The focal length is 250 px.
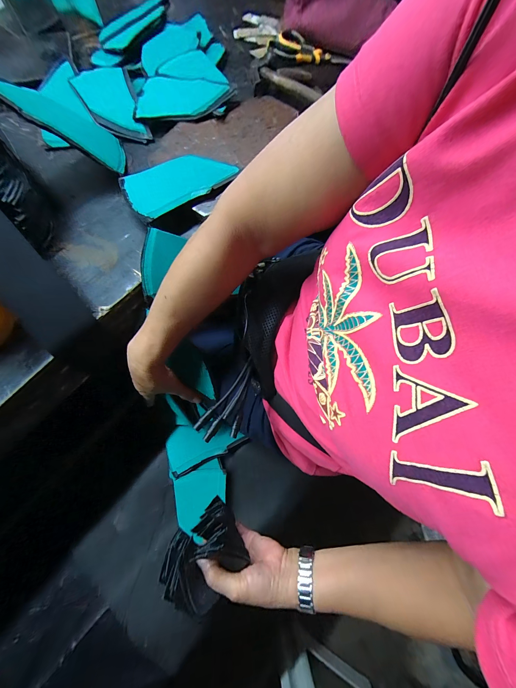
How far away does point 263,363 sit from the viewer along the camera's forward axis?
0.338 m

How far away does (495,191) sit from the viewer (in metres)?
0.122

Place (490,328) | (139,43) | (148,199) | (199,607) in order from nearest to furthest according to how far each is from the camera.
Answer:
(490,328) < (199,607) < (148,199) < (139,43)

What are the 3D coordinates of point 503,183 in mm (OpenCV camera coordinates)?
(116, -76, 119)

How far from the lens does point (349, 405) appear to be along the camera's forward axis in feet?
0.604

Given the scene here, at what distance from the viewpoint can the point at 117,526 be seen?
449 mm

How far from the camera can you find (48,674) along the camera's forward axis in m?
0.387

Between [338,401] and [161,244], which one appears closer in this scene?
[338,401]

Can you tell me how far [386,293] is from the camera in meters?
0.168

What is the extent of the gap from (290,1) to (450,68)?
0.594 metres

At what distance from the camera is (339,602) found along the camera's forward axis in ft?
0.915

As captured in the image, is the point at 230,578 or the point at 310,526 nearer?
the point at 230,578

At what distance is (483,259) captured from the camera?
0.127 metres

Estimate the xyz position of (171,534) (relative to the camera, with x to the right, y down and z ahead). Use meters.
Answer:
(-0.153, 0.336, 0.445)

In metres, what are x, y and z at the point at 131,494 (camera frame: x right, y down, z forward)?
(-0.233, 0.278, 0.467)

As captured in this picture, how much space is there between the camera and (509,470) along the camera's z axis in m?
0.116

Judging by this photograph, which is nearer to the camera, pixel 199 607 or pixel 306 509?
pixel 199 607

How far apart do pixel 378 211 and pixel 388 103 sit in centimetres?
5.8

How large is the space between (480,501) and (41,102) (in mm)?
626

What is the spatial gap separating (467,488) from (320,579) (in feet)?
0.869

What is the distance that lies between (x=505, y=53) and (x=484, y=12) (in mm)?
19

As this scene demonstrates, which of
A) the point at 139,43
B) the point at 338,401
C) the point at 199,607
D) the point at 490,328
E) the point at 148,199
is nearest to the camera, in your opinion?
the point at 490,328

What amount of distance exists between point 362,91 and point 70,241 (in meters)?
0.398
